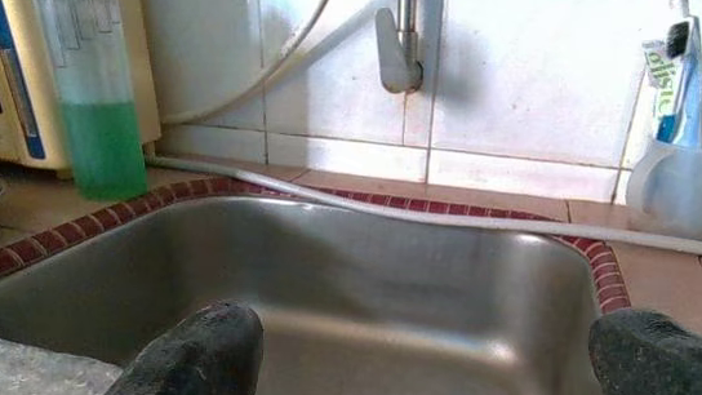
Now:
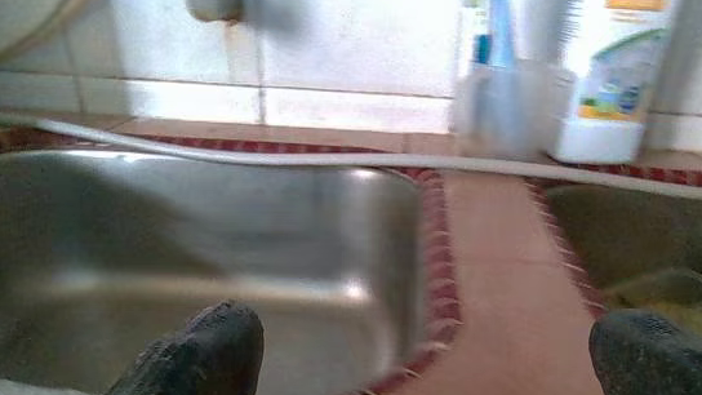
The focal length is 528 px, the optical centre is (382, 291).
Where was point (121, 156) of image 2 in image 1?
[301, 206]
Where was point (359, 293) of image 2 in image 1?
[508, 353]
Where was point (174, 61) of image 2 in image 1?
[353, 122]
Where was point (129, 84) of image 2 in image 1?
[310, 141]
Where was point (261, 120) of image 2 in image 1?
[424, 179]
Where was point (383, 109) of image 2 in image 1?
[545, 175]
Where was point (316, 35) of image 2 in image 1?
[488, 105]
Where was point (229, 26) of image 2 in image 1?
[407, 94]
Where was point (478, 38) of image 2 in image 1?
[663, 118]
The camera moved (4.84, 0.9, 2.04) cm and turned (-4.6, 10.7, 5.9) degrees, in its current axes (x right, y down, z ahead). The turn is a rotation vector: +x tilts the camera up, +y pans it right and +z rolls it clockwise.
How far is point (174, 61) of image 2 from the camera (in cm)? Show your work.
Same point in image 1: (353, 122)
Lens distortion: small
Corrected for the turn = (353, 122) rotated by (4.6, -10.7, -5.9) degrees = (229, 77)
Shift in x = 229 - 174 = 55 px
Pixels from centre = 229 - 382 = -153 px
Depth = (focal length * move right - pixels from centre * move ahead) / shift = (528 * 4.84 - (-153) * 2.04) / 55 = (2555.52 - (-312.12)) / 55 = 2867.64 / 55 = 52.1 cm
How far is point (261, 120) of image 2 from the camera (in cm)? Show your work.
Same point in image 1: (424, 179)
Lens distortion: small
Corrected for the turn = (424, 179) rotated by (4.6, -10.7, -5.9) degrees = (311, 134)
Shift in x = 311 - 261 = 50 px
Pixels from centre = 311 - 382 = -71 px
Depth = (focal length * move right - pixels from centre * move ahead) / shift = (528 * 4.84 - (-71) * 2.04) / 50 = (2555.52 - (-144.84)) / 50 = 2700.36 / 50 = 54.0 cm
